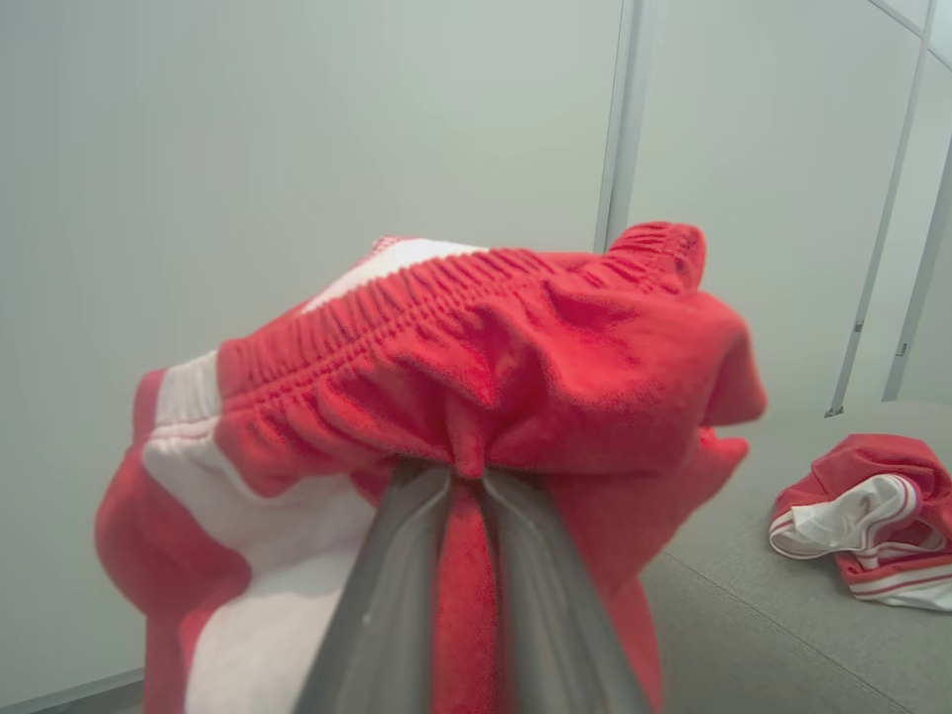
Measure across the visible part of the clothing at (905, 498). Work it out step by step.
Actual size ≈ 14.6 cm
Edges: (895, 604), (912, 438)
Size in pixels = √((912 − 895)² + (604 − 438)²) = 167 px
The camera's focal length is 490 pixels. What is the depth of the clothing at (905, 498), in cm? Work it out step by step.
Distance from the camera = focal length × actual size / size in pixels = 490 × 14.6 / 167 = 42.8 cm
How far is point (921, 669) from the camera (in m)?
0.352
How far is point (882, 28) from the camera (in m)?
1.045
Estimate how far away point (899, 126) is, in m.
1.187
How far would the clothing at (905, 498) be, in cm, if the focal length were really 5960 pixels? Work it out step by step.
Distance from the camera = focal length × actual size / size in pixels = 5960 × 14.6 / 167 = 521.1 cm
